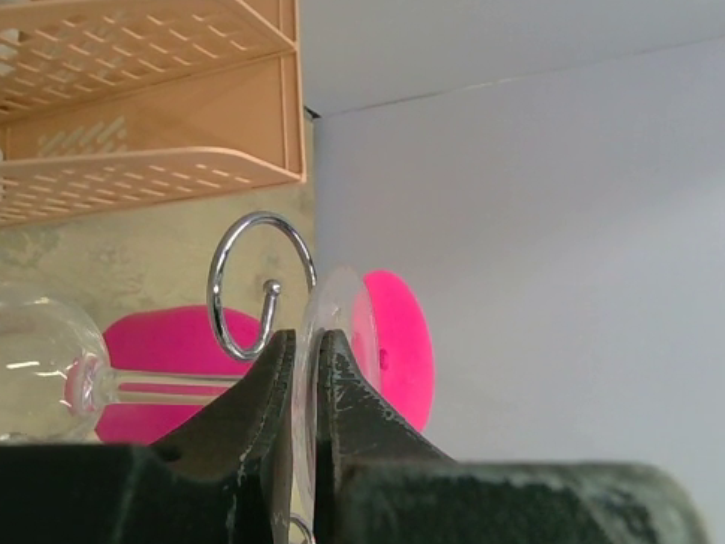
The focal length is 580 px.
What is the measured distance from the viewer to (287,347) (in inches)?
4.93

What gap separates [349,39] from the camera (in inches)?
30.49

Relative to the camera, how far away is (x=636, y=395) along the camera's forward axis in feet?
2.653

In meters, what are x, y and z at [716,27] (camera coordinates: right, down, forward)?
(0.478, -0.330, 0.775)

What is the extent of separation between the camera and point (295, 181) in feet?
1.080

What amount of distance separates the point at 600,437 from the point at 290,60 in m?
0.701

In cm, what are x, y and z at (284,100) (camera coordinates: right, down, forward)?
(-4.6, -10.1, 33.7)

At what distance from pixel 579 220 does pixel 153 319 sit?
71.1cm

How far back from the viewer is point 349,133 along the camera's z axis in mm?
1005

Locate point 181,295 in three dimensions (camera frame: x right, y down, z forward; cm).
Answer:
(-20.0, 2.5, 63.9)

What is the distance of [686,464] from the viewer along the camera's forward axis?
781mm

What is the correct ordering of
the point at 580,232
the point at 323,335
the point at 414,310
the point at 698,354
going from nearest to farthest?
the point at 323,335, the point at 414,310, the point at 698,354, the point at 580,232

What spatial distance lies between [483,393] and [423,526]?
88.1 cm

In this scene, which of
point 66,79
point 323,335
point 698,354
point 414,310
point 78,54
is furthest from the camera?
point 698,354

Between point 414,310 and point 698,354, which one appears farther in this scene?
point 698,354

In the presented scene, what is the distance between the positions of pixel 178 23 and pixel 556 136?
0.704m

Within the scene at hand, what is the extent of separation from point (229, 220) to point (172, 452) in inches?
26.76

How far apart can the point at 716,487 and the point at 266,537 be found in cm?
87.6

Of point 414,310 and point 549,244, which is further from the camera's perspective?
point 549,244

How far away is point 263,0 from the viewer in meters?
0.345

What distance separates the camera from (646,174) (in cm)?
82.8

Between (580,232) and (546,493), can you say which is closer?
(546,493)

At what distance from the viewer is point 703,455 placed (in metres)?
0.775
